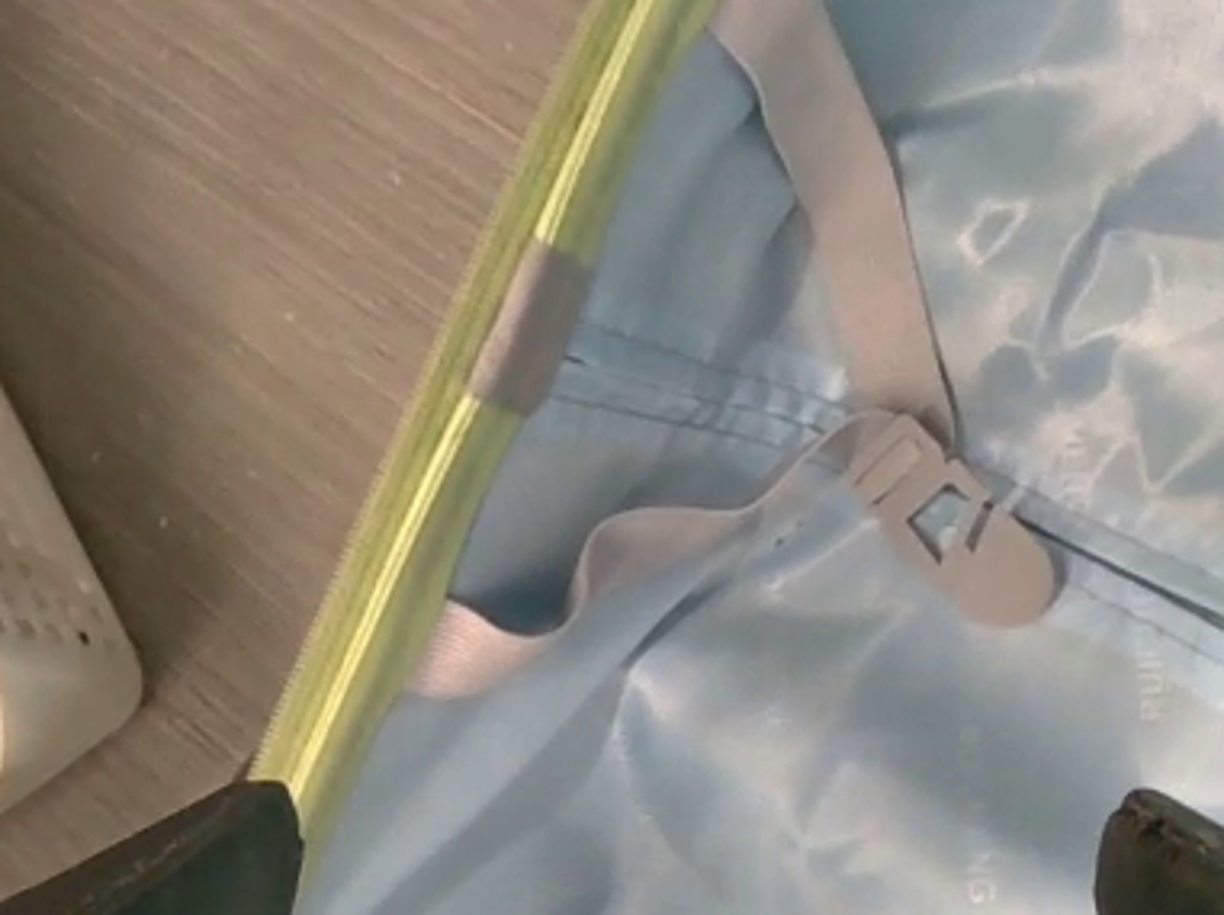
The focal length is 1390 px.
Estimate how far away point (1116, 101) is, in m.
0.323
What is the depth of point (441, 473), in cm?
26.5
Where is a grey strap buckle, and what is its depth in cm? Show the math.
Location: (981, 557)
Opposite edges: (866, 443), (1038, 616)
Apparent size = sqrt((1038 - 866)**2 + (616 - 443)**2) = 244 px
True size ~ 5.9 cm
Depth = focal length * true size / apparent size = 1390 * 5.9 / 244 = 33.6 cm
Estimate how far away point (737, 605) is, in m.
0.356
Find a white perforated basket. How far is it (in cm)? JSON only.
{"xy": [33, 659], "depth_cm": 37.4}
